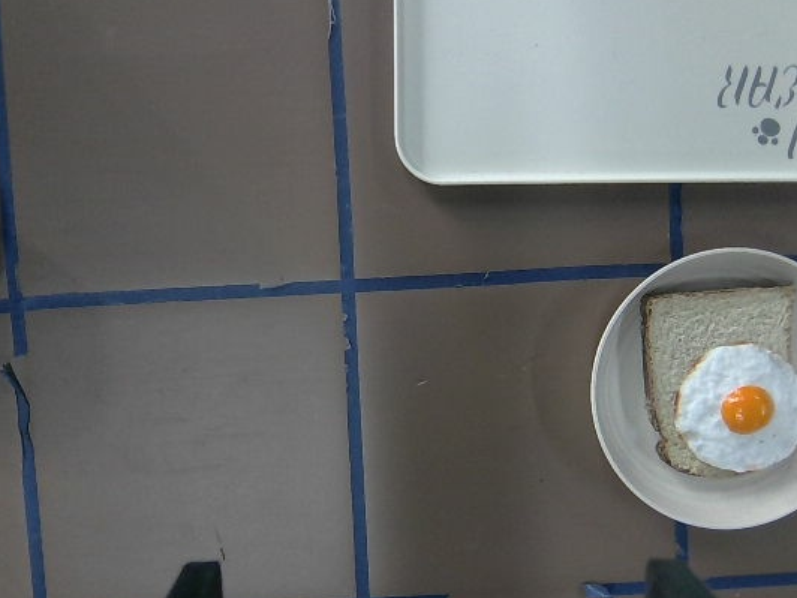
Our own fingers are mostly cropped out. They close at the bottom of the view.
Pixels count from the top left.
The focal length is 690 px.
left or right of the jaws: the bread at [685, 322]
Right
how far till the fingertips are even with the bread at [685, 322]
Approx. 13.1in
